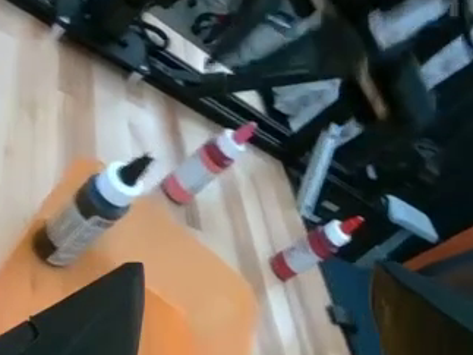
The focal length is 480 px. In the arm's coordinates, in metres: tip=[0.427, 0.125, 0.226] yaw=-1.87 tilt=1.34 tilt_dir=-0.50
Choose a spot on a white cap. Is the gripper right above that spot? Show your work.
White cap: at (119, 185)
Spot straight below the gripper: below the picture
Offset right in the picture ≈ 0.004 m
Offset up in the picture ≈ 0.173 m
Picture right, in the arm's axes = (cos(yaw), sin(yaw)) = (cos(-1.87), sin(-1.87)) = (-0.295, -0.956)
Picture up, in the arm's axes = (-sin(yaw), cos(yaw)) = (0.956, -0.295)
Move = offset right × picture right + offset up × picture up = 0.004 × (-0.295, -0.956) + 0.173 × (0.956, -0.295) = (0.164, -0.055) m
New position = tip + move = (0.427, 0.125) + (0.164, -0.055) = (0.591, 0.070) m
Length of the move = √(0.164² + (-0.055)²) = 0.173 m
Lined up (within 0.02 m)? 0.173 ≥ 0.02, so no
